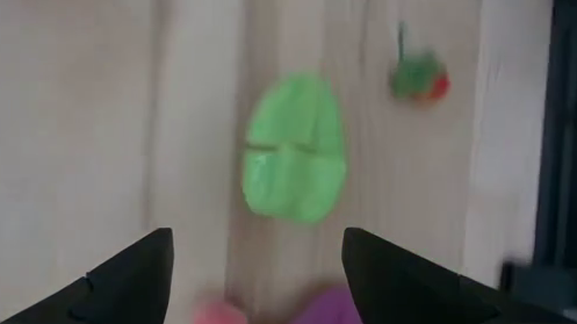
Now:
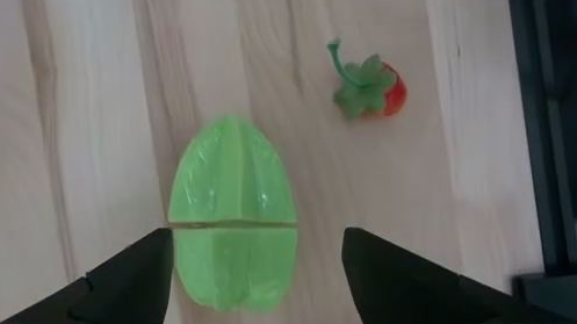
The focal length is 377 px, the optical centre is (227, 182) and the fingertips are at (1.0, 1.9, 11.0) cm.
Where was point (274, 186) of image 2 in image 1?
[332, 130]
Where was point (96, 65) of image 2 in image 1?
[205, 14]
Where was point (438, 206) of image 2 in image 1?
[454, 187]
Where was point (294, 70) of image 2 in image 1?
[361, 47]
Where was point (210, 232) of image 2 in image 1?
[275, 154]
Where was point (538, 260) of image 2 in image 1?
[528, 252]
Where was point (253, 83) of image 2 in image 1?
[326, 51]
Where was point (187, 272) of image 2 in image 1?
[249, 182]
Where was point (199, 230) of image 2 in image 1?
[265, 152]
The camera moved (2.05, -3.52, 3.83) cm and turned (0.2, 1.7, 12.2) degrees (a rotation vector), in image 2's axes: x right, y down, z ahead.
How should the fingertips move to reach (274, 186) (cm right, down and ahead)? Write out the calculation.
Same point in image 1: (332, 130)
Lens distortion: small
With the camera's turn undone = (332, 130) rotated by (-0.2, -1.7, -12.2) degrees = (307, 112)
Disparity in y = 112 − 186 = -74 px
Pixels from centre = 112 − 182 = -70 px
Depth = (focal length × move down − pixels from centre × move ahead) / disparity = (377 × (-3.52) − (-70) × 3.83) / (-74) = (-1327.04 − (-268.1)) / (-74) = -1058.94 / (-74) = 14.3 cm
Right of the camera = (x − centre x) × depth / focal length = (274 − 227) × 14.3 / 377 = 1.8 cm
Down from the camera = (y − centre y) × depth / focal length = (186 − 182) × 14.3 / 377 = 0.2 cm
From the fingertips = (right, down, depth) − fingertips = (1.8, 0.2, 14.3) − (1.0, 1.9, 11.0) = (0.8, -1.7, 3.3) cm
Would the fingertips close on that exact spot? no
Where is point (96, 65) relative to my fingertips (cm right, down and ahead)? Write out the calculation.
Same point in image 1: (205, 14)
Lens distortion: small
With the camera's turn undone = (205, 14) rotated by (-0.2, -1.7, -12.2) degrees = (159, 25)
Disparity in x = 159 − 96 = 63 px
Pixels from centre = 159 − 227 = -68 px
Depth = (focal length × move right − pixels from centre × move ahead) / disparity = (377 × 2.05 − (-68) × 3.83) / 63 = (772.85 − (-260.44)) / 63 = 1033.29 / 63 = 16.4 cm
Right of the camera = (x − centre x) × depth / focal length = (96 − 227) × 16.4 / 377 = -5.7 cm
Down from the camera = (y − centre y) × depth / focal length = (65 − 182) × 16.4 / 377 = -5.1 cm
From the fingertips = (right, down, depth) − fingertips = (-5.7, -5.1, 16.4) − (1.0, 1.9, 11.0) = (-6.7, -7.0, 5.4) cm
Would the fingertips close on that exact spot? no
